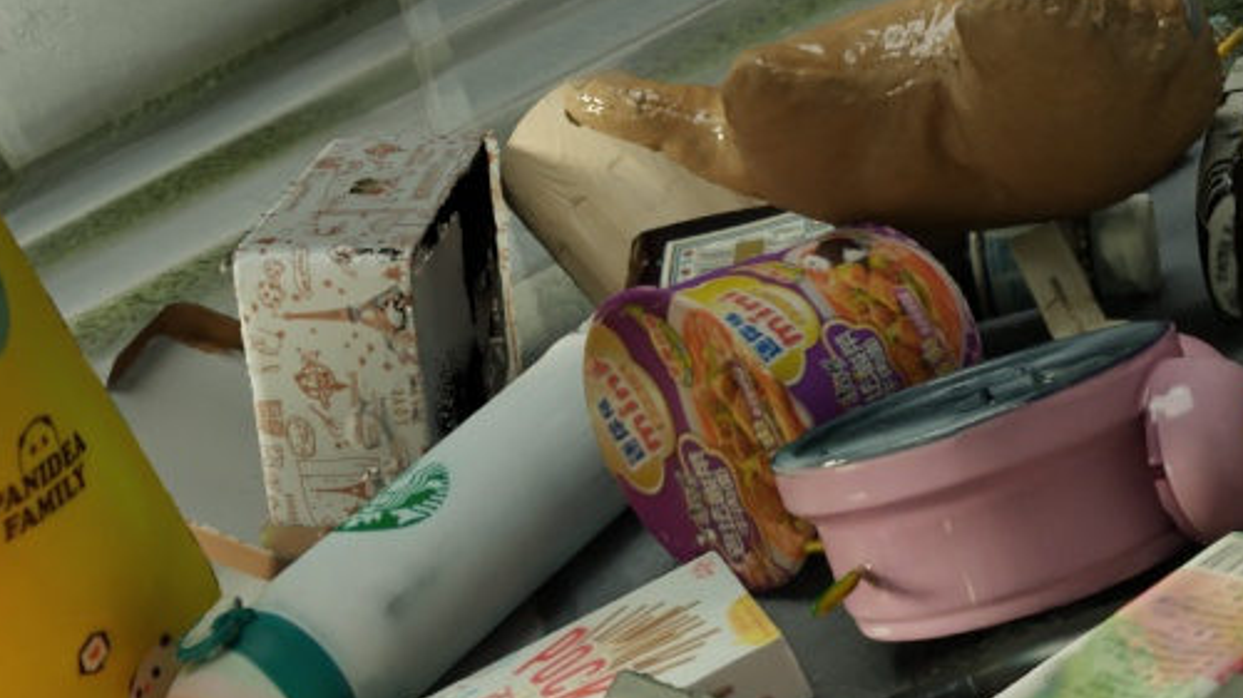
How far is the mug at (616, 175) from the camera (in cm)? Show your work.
Edge pixels: (501, 152), (761, 202)
Actual size: about 11.8 cm
Size in pixels = sqrt((761 - 501)^2 + (202 - 152)^2) = 265 px
Focal length: about 2280 px
Distance = focal length * actual size / size in pixels = 2280 * 11.8 / 265 = 101.5 cm
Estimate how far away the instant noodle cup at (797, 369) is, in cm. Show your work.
Edge pixels: (903, 233), (649, 532)
Actual size: about 13.2 cm
Size in pixels = sqrt((903 - 649)^2 + (532 - 233)^2) = 392 px
Distance = focal length * actual size / size in pixels = 2280 * 13.2 / 392 = 76.8 cm
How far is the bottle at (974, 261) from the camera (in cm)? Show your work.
Edge pixels: (629, 275), (1160, 251)
Actual size: about 19.8 cm
Size in pixels = sqrt((1160 - 629)^2 + (275 - 251)^2) = 532 px
Distance = focal length * actual size / size in pixels = 2280 * 19.8 / 532 = 84.9 cm
